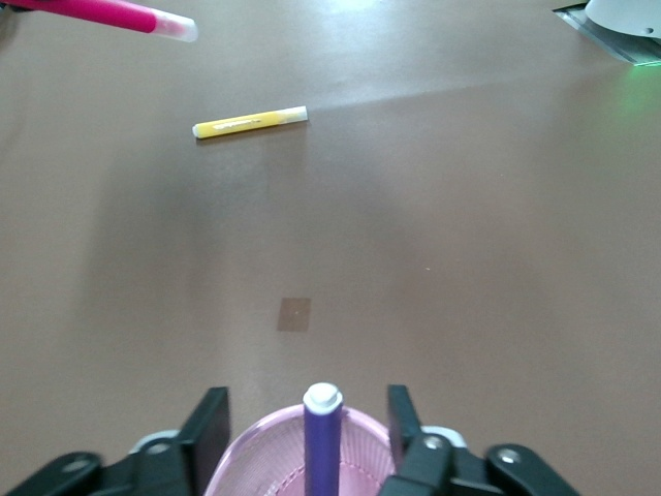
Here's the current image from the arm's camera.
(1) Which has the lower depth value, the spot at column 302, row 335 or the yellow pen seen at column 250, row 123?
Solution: The spot at column 302, row 335
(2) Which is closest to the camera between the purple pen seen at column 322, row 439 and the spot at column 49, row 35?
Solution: The purple pen seen at column 322, row 439
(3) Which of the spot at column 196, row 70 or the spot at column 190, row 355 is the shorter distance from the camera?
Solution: The spot at column 190, row 355
